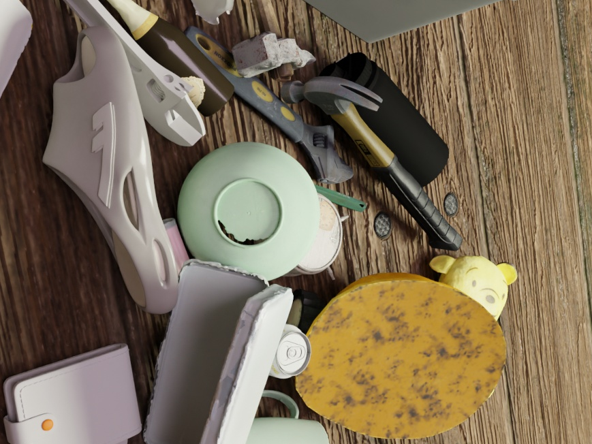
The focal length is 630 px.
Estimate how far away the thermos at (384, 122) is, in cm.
78.6
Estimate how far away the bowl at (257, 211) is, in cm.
62.7
